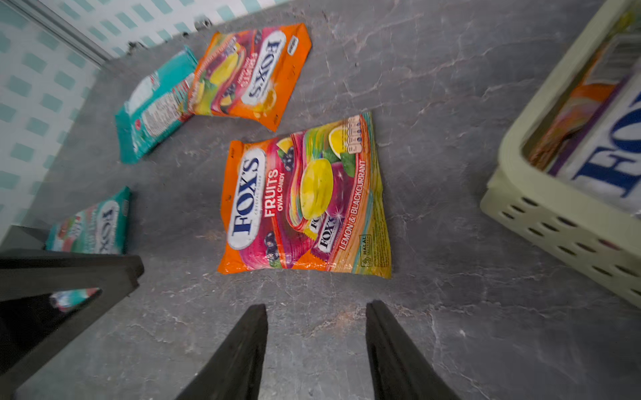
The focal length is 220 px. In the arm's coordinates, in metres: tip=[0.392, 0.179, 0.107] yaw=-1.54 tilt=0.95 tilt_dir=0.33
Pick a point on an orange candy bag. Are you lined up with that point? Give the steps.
Orange candy bag: at (248, 70)
Spot straight below the gripper: (361, 314)
Error right in the picture ~ -0.118 m
Error up in the picture ~ 0.261 m
Picture right, in the arm's axes = (cos(yaw), sin(yaw)) = (cos(-1.54), sin(-1.54)) = (0.031, -1.000)
Picture up, in the arm's axes = (-sin(yaw), cos(yaw)) = (1.000, 0.031)
Move = error right * picture right + error up * picture up = -0.118 * (0.031, -1.000) + 0.261 * (1.000, 0.031) = (0.257, 0.126) m
New position = tip + move = (0.392, 0.179) + (0.257, 0.126) = (0.649, 0.305) m
Length of the move = sqrt(0.257**2 + 0.126**2) = 0.286 m
Lined up (within 0.02 m)? 0.286 >= 0.02, so no
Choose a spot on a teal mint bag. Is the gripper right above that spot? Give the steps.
Teal mint bag: at (152, 114)
Spot straight below the gripper: (361, 314)
Error right in the picture ~ -0.289 m
Error up in the picture ~ 0.246 m
Picture right, in the arm's axes = (cos(yaw), sin(yaw)) = (cos(-1.54), sin(-1.54)) = (0.031, -1.000)
Picture up, in the arm's axes = (-sin(yaw), cos(yaw)) = (1.000, 0.031)
Move = error right * picture right + error up * picture up = -0.289 * (0.031, -1.000) + 0.246 * (1.000, 0.031) = (0.237, 0.297) m
New position = tip + move = (0.392, 0.179) + (0.237, 0.297) = (0.629, 0.476) m
Length of the move = sqrt(0.237**2 + 0.297**2) = 0.380 m
Lined up (within 0.02 m)? 0.380 >= 0.02, so no
